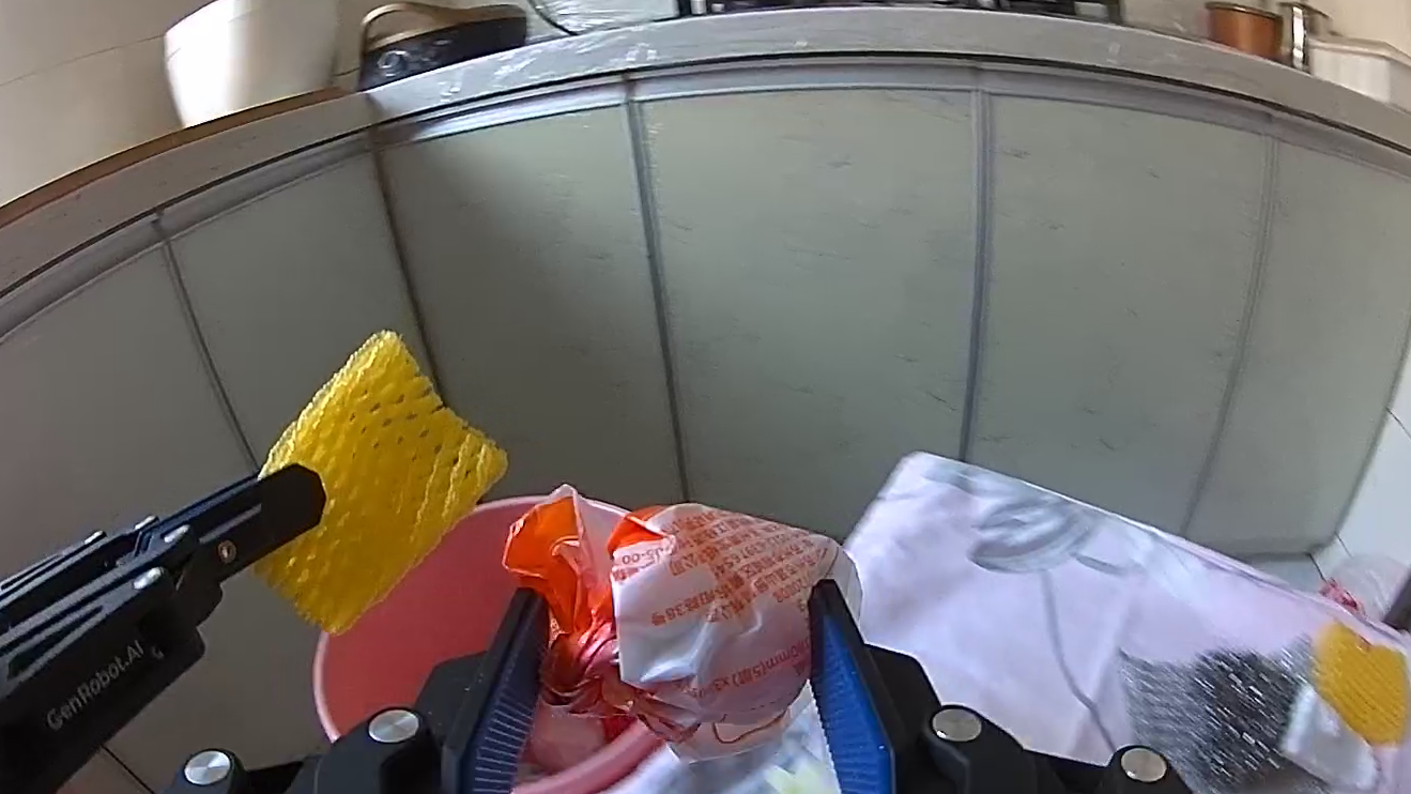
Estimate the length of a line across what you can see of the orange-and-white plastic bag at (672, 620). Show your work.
Real size ≈ 4.1 cm
Opposite edges: (648, 725), (699, 504)
Size in pixels = √((699 − 648)² + (725 − 504)²) = 227 px
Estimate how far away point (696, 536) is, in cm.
11.2
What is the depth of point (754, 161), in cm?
70.3
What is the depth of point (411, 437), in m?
0.184
